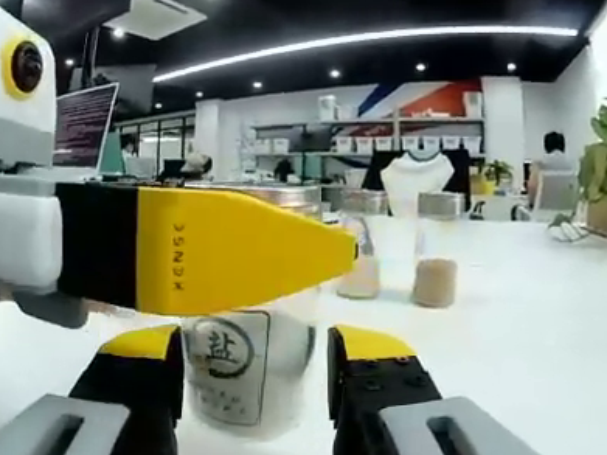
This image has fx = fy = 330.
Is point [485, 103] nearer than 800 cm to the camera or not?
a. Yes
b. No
a
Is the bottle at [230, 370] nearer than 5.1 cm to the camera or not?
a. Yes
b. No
b
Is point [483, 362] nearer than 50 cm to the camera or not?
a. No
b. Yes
b
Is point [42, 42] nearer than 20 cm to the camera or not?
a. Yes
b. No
a
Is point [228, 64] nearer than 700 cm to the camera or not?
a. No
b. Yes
b
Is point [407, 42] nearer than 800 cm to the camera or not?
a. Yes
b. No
a
